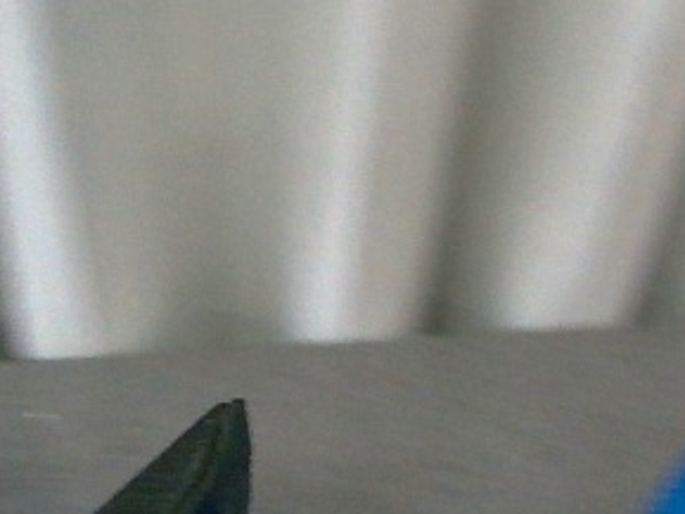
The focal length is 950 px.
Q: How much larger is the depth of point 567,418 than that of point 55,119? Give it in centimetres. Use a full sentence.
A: In this image, point 567,418 is behind point 55,119 by roughly 11.2 cm.
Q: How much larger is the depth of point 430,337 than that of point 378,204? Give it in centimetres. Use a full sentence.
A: In this image, point 430,337 is behind point 378,204 by roughly 9.7 cm.
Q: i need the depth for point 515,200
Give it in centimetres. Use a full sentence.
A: The depth of point 515,200 is 60.1 cm.
